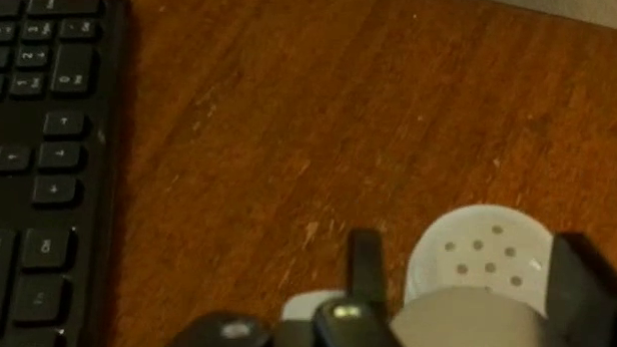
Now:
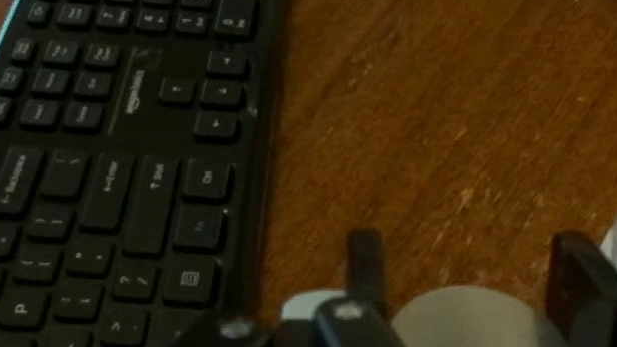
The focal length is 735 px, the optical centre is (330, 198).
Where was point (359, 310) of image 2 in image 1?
on the gripper
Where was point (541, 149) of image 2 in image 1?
[383, 174]
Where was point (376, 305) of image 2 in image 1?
on the gripper
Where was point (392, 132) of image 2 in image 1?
[237, 174]
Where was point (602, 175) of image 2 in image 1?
[442, 193]
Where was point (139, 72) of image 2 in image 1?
out of view
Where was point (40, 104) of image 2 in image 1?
out of view
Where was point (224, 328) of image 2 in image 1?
on the gripper
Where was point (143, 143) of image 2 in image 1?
out of view
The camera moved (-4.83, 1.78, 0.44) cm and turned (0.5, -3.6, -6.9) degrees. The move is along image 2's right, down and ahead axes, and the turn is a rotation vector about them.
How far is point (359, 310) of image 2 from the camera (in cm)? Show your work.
In image 1: it moves with the camera, so can't triangulate
Depth by eye: about 12.5 cm
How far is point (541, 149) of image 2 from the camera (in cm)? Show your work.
In image 1: (383, 174)
Lens distortion: small
Corrected for the turn = (383, 174) rotated by (-0.5, 3.6, 6.9) degrees = (432, 190)
Shift in x = 432 - 541 = -109 px
Pixels from centre = 432 - 330 = 102 px
Depth = (focal length * move right - pixels from centre * move ahead) / shift = (735 * (-4.83) - 102 * 0.44) / (-109) = (-3550.05 - 44.88) / (-109) = -3594.93 / (-109) = 33.0 cm
